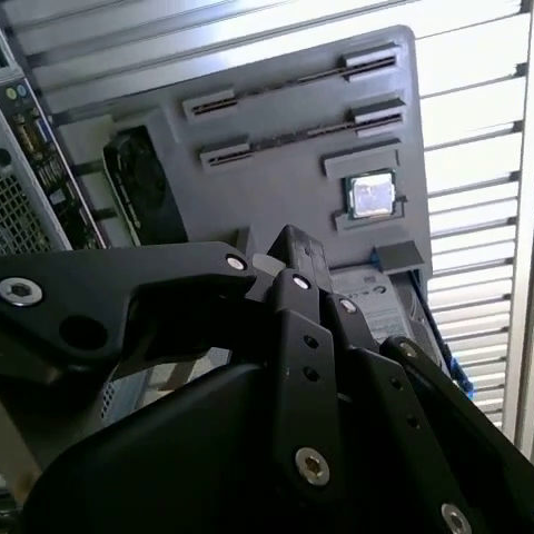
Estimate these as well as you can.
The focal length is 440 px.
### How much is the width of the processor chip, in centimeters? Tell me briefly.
roughly 3.4 centimetres

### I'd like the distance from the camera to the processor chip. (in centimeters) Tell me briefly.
33.2 centimetres from the camera.

